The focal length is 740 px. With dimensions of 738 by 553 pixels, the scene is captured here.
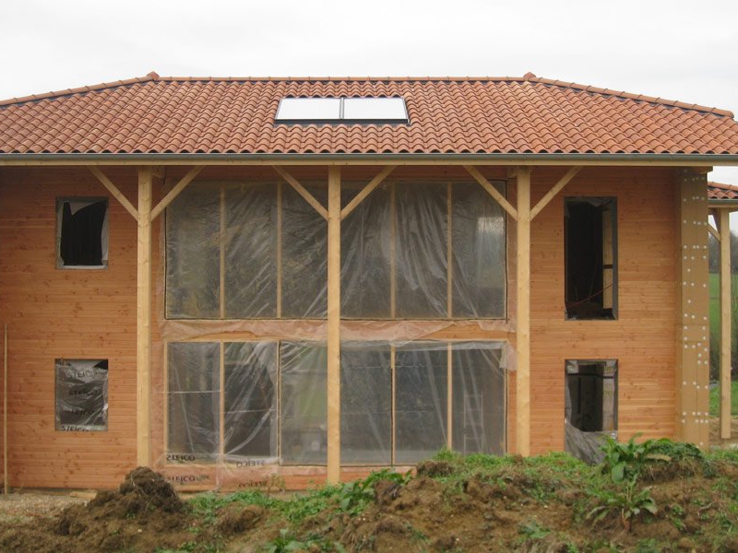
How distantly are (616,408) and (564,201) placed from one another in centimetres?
340

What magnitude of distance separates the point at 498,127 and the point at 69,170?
22.7ft

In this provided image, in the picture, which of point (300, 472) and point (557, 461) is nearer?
point (557, 461)

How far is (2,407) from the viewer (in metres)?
11.5

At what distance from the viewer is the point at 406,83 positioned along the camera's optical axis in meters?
14.8

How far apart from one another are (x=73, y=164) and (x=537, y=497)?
7.64 m

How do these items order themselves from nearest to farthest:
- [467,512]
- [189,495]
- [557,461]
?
[467,512], [557,461], [189,495]

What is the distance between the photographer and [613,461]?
739cm

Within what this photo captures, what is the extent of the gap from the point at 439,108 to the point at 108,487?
8373 millimetres

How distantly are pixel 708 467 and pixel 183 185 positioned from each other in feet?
24.5

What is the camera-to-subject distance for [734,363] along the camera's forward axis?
28677 millimetres

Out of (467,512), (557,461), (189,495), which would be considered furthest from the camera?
(189,495)

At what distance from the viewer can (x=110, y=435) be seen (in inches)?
458

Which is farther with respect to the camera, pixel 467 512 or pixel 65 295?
pixel 65 295

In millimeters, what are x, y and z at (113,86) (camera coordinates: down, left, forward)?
(-3602, 4840, 13780)

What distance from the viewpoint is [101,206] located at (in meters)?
11.9

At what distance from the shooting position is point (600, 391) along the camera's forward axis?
14.2 meters

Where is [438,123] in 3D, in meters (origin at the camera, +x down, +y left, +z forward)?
(-2.47, -1.12, 11.94)

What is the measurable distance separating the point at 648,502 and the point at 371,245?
6385 millimetres

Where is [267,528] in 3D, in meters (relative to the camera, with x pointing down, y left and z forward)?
(2.43, 0.98, 7.08)

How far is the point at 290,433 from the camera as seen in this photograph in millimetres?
11685

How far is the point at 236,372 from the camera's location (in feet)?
38.4

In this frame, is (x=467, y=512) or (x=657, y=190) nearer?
(x=467, y=512)
